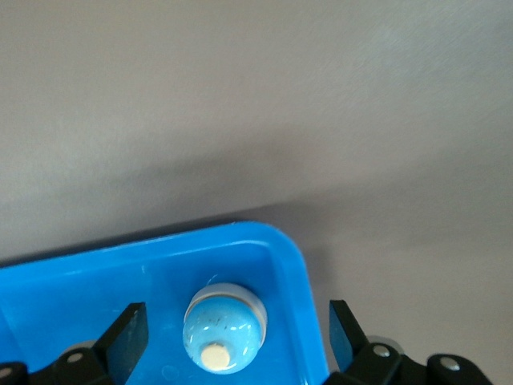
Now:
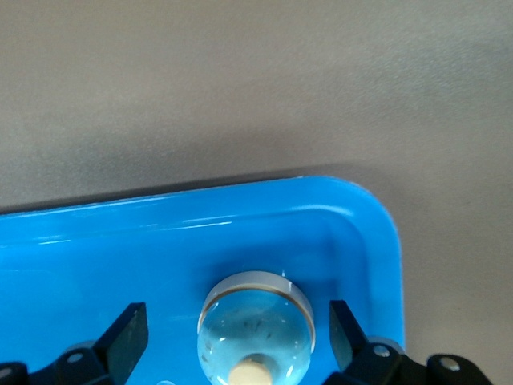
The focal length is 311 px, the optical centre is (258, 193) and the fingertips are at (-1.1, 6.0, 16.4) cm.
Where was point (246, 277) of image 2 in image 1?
[213, 288]
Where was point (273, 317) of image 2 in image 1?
[229, 314]
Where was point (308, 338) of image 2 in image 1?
[258, 327]
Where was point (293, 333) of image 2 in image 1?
[246, 325]
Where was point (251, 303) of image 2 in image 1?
[215, 306]
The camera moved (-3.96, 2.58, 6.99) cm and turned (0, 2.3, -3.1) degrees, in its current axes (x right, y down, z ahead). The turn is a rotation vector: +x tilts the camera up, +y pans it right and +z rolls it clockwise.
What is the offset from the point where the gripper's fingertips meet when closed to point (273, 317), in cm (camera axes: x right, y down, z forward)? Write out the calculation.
Match in image 1: (229, 314)
Lens distortion: small
Corrected for the turn = (229, 314) rotated by (0, -2.3, 3.1) degrees = (210, 313)
Parallax in x = 210 - 273 = -63 px
Pixels from centre = 210 - 258 = -48 px
Depth = (focal length * move right - pixels from centre * move ahead) / parallax = (311 * (-3.96) - (-48) * 6.99) / (-63) = (-1231.56 - (-335.52)) / (-63) = -896.04 / (-63) = 14.2 cm
Right of the camera = (x - centre x) * depth / focal length = (273 - 258) * 14.2 / 311 = 0.7 cm
Down from the camera = (y - centre y) * depth / focal length = (317 - 193) * 14.2 / 311 = 5.7 cm
Offset = (right, down, depth) - fingertips = (0.7, 5.7, 14.2) - (-1.1, 6.0, 16.4) = (1.8, -0.3, -2.2) cm
Between the fingers? yes
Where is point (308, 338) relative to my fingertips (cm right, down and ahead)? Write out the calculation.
Match in image 1: (258, 327)
Lens distortion: small
Corrected for the turn = (258, 327) rotated by (0, -2.3, 3.1) degrees = (238, 327)
Parallax in x = 238 - 308 = -70 px
Pixels from centre = 238 - 258 = -20 px
Depth = (focal length * move right - pixels from centre * move ahead) / parallax = (311 * (-3.96) - (-20) * 6.99) / (-70) = (-1231.56 - (-139.8)) / (-70) = -1091.76 / (-70) = 15.6 cm
Right of the camera = (x - centre x) * depth / focal length = (308 - 258) * 15.6 / 311 = 2.5 cm
Down from the camera = (y - centre y) * depth / focal length = (338 - 193) * 15.6 / 311 = 7.3 cm
Offset = (right, down, depth) - fingertips = (2.5, 7.3, 15.6) - (-1.1, 6.0, 16.4) = (3.6, 1.3, -0.8) cm
Between the fingers? maybe
